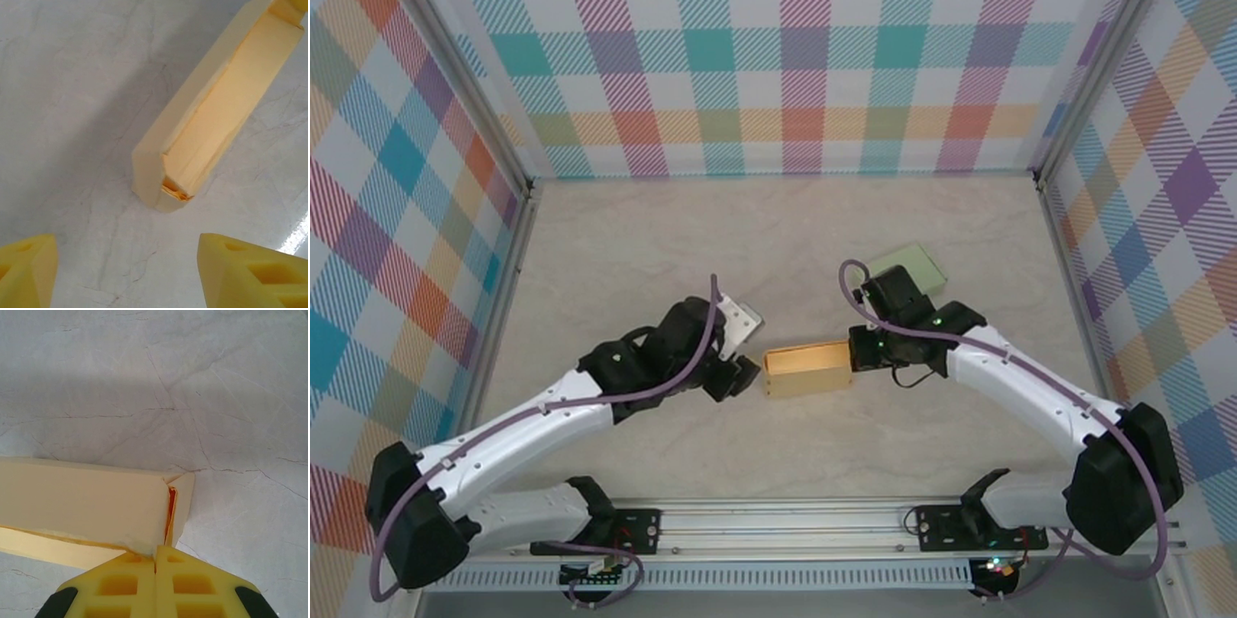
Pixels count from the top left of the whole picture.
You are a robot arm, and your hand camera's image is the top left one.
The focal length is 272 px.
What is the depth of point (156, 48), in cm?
30.6
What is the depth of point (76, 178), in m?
0.269
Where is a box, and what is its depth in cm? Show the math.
Pixel: (218, 116)
Edges: (190, 75), (247, 116)
Size in pixels = √((247 - 190)² + (116 - 75)²) = 70 px
Actual size ≈ 4.5 cm
Depth = focal length × actual size / size in pixels = 272 × 4.5 / 70 = 17.5 cm
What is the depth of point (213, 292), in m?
0.080
